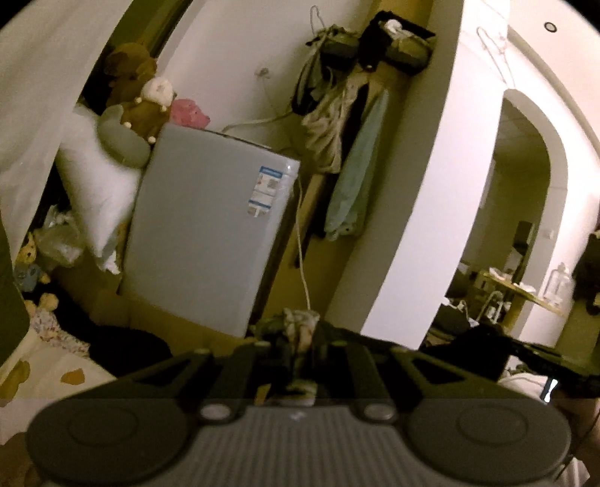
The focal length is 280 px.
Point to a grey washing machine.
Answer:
(210, 239)

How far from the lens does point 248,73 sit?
3.425ft

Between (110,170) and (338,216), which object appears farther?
(338,216)

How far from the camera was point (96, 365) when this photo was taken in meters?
0.603

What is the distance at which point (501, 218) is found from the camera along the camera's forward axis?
2842mm

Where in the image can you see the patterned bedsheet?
[49,370]

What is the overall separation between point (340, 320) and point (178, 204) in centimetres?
65.2

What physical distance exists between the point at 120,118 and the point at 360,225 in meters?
0.889

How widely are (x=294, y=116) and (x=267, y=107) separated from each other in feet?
0.460

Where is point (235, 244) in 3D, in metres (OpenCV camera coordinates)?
(-0.178, -0.058, 0.770)

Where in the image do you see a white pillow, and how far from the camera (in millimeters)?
(93, 195), 609 millimeters

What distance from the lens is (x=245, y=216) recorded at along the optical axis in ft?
2.463

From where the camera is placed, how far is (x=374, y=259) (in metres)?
0.844

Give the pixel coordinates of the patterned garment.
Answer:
(300, 321)

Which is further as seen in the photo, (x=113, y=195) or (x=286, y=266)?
(x=286, y=266)

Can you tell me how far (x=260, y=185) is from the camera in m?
0.730

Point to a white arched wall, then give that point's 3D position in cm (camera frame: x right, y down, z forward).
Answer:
(443,180), at (41.5, -24.4, 69.1)

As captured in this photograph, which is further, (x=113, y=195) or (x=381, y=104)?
(x=381, y=104)

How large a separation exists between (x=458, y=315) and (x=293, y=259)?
722mm

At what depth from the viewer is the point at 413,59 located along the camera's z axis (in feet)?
2.526

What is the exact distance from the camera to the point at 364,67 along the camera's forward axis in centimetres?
76.7

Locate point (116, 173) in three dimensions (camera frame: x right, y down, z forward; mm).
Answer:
(-528, -264, 644)
